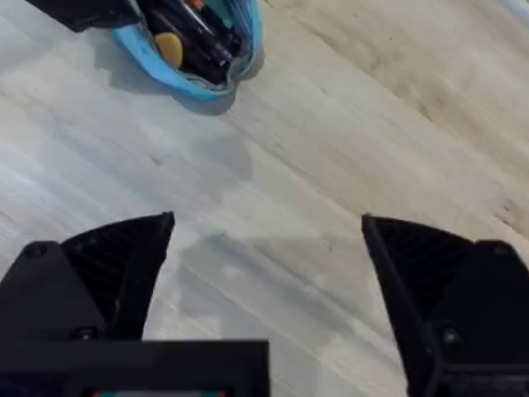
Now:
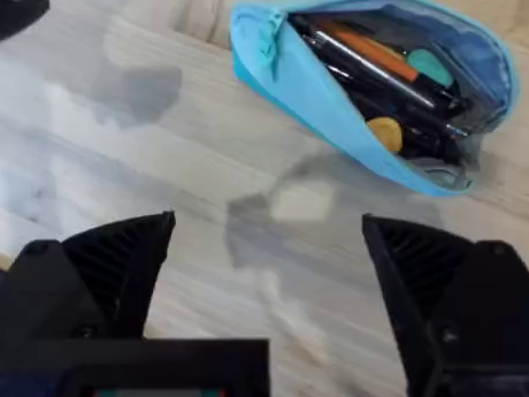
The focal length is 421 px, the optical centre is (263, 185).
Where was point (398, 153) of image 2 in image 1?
[177, 68]
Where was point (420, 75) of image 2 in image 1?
[205, 6]
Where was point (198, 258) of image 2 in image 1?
out of view
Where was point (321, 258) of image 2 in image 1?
[94, 148]
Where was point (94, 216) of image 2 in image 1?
out of view
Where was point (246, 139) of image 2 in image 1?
[54, 29]
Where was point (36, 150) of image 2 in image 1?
out of view
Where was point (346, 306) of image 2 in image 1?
[106, 195]
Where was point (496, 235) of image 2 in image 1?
[244, 160]
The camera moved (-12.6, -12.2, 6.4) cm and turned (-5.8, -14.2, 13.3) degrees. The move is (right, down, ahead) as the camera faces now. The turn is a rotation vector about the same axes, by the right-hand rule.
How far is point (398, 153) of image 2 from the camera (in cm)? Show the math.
Match in image 1: (177, 68)
Lens distortion: small
Without the rotation = (177, 68) rotated by (5.8, 14.2, -13.3) degrees = (251, 36)
Shift in x = 251 - 398 = -147 px
Pixels from centre = 251 - 263 = -12 px
Depth = (focal length * move right - pixels from centre * move ahead) / shift = (421 * (-12.6) - (-12) * 6.4) / (-147) = (-5304.6 - (-76.8)) / (-147) = -5227.8 / (-147) = 35.6 cm
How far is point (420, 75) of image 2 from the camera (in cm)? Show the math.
Match in image 1: (205, 6)
Lens distortion: small
Without the rotation = (205, 6) rotated by (5.8, 14.2, -13.3) degrees = (263, -36)
Shift in x = 263 - 420 = -157 px
Pixels from centre = 263 - 263 = 0 px
Depth = (focal length * move right - pixels from centre * move ahead) / shift = (421 * (-12.6) - 0 * 6.4) / (-157) = (-5304.6 - 0) / (-157) = -5304.6 / (-157) = 33.8 cm
